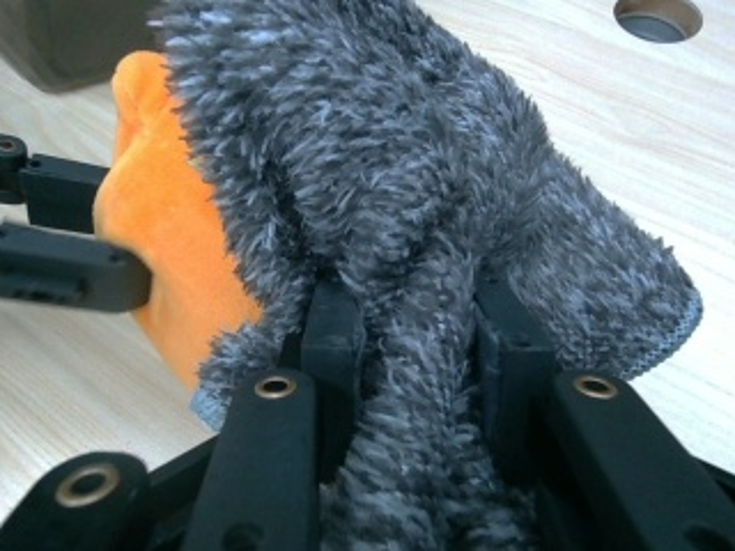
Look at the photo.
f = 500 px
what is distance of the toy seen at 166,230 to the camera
0.12 metres.
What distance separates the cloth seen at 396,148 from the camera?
0.09 metres.
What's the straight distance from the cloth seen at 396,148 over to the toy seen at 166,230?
0.06 metres.
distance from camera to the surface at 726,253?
0.22 metres.
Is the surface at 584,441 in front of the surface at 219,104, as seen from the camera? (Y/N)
Y.
